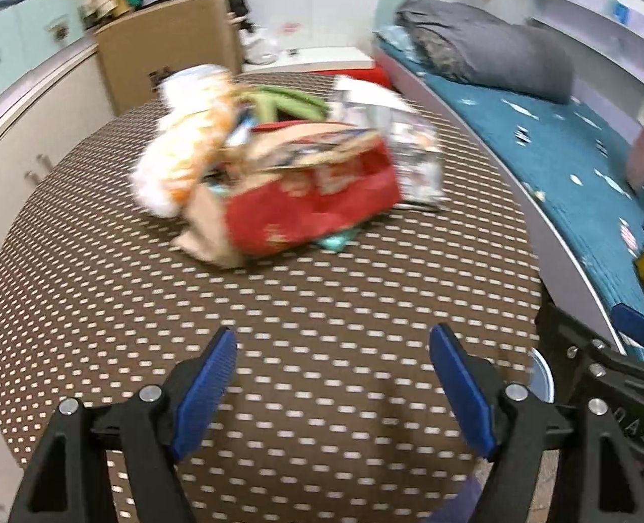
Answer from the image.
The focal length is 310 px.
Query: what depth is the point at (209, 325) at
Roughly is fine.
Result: 177 mm
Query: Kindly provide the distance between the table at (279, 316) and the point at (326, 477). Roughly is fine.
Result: 96 mm
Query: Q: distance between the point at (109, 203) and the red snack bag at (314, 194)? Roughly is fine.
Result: 210 mm
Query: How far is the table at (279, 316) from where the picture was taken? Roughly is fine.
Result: 180 mm
